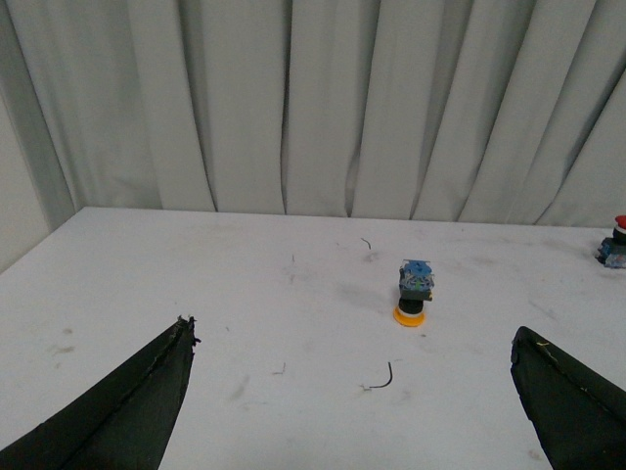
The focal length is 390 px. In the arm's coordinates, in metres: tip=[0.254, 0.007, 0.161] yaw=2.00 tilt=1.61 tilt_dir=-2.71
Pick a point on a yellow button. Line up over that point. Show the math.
Yellow button: at (413, 292)
Where the gripper would land: below the picture
Error right in the picture ≈ 0.115 m
Error up in the picture ≈ 0.289 m
Picture right, in the arm's axes = (cos(yaw), sin(yaw)) = (cos(2.00), sin(2.00)) = (-0.416, 0.909)
Picture up, in the arm's axes = (-sin(yaw), cos(yaw)) = (-0.909, -0.416)
Move = error right × picture right + error up × picture up = 0.115 × (-0.416, 0.909) + 0.289 × (-0.909, -0.416) = (-0.311, -0.016) m
Goal = tip + move = (0.254, 0.007) + (-0.311, -0.016) = (-0.057, -0.009) m
Distance to move = √((-0.311)² + (-0.016)²) = 0.311 m
Lined up to begin with (within 0.02 m)? 0.311 ≥ 0.02, so no
